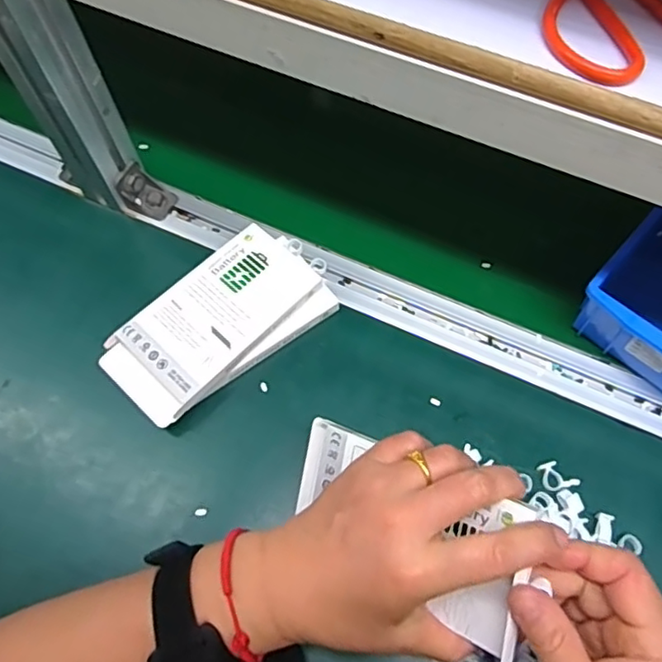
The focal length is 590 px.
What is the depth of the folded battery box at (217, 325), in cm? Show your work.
Opposite edges: (126, 395), (302, 258)
True span ≈ 16.5 cm
Apparent span = √((302 − 126)² + (395 − 258)²) = 223 px
Distance = focal length × true span / apparent span = 590 × 16.5 / 223 = 43.7 cm
